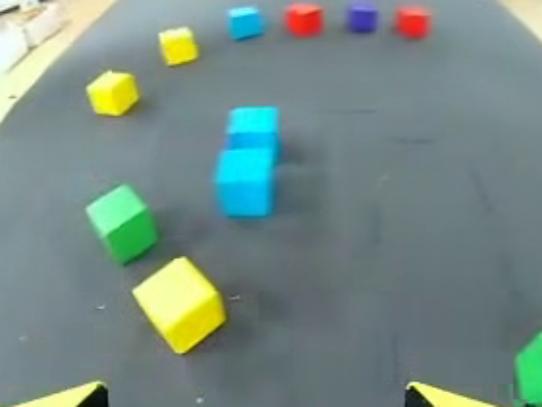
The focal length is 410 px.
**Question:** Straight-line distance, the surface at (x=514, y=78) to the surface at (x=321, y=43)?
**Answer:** 21.9 cm

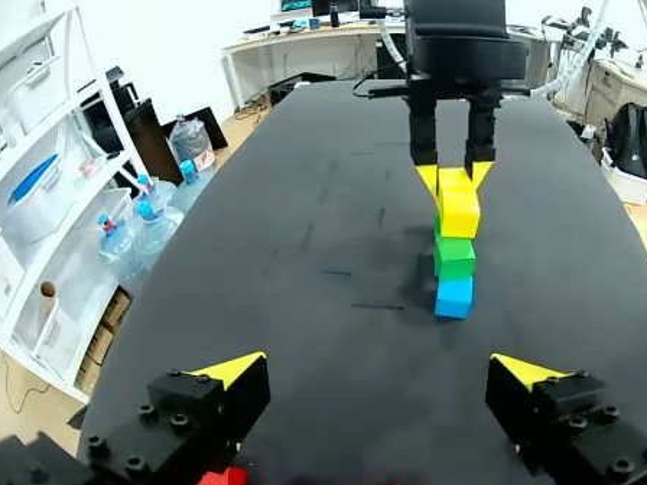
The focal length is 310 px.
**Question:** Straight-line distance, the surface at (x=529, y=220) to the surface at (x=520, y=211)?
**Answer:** 1.8 cm

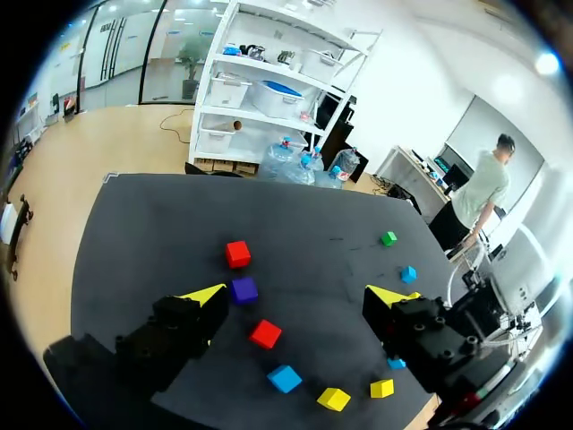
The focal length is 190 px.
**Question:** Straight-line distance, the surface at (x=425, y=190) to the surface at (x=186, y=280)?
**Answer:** 353.8 cm

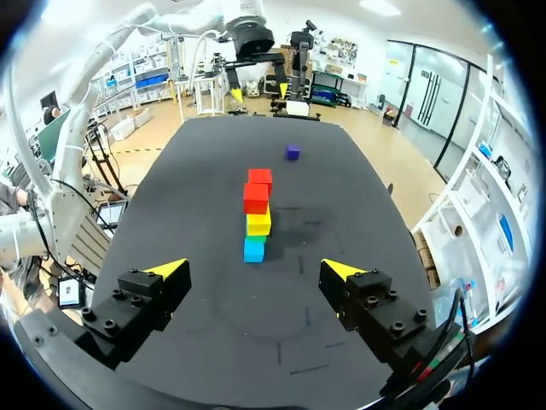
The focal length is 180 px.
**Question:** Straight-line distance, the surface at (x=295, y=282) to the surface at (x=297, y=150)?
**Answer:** 34.1 cm

